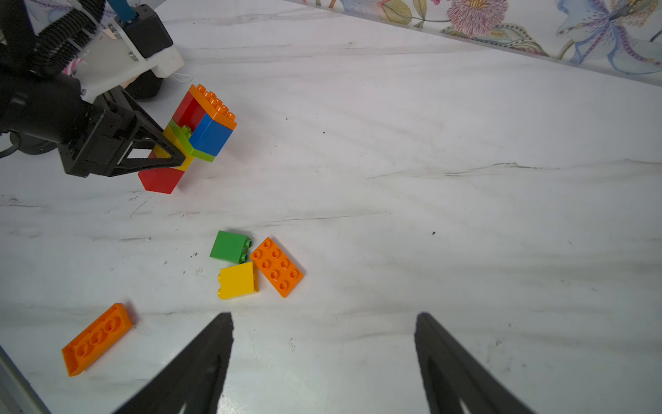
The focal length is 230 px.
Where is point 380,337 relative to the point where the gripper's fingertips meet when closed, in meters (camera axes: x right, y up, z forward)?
(0.060, -0.086, 0.147)

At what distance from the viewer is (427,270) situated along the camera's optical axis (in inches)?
10.47

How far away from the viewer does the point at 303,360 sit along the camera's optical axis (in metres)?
0.24

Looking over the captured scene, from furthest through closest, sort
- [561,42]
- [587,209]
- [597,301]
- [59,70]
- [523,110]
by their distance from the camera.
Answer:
[561,42]
[523,110]
[587,209]
[597,301]
[59,70]

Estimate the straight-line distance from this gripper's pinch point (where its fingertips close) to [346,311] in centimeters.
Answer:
17.4

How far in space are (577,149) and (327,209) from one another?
0.35 meters

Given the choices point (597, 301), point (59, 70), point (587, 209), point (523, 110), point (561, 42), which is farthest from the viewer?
point (561, 42)

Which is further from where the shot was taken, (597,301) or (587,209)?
(587,209)

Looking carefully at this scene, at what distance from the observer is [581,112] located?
0.34 meters

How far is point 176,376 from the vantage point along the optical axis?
6.4 cm

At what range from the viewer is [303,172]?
1.101 feet

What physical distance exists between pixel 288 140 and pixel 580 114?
0.43 meters

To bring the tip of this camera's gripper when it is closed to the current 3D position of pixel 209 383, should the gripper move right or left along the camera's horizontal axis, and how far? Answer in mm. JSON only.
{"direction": "left", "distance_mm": 40}

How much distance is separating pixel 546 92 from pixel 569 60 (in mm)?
112

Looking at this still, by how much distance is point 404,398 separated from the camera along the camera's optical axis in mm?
220

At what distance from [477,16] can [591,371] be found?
49.7cm

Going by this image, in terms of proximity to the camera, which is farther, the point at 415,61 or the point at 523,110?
the point at 415,61

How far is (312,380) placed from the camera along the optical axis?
0.760ft

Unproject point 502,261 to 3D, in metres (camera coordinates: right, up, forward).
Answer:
(0.205, -0.067, 0.264)

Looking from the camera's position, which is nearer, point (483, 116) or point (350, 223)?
point (350, 223)

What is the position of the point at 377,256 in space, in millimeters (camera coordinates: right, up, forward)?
(64, -65, 277)

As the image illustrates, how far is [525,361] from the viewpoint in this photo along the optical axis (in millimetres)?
224

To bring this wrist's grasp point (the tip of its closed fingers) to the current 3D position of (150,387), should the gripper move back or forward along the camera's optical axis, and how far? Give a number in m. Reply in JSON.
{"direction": "back", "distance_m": 0.035}

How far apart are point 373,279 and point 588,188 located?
29.3 centimetres

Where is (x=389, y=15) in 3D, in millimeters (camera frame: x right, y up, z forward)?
(139, 356, 482)

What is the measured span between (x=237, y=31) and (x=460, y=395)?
24.47 inches

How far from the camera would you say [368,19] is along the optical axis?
508 mm
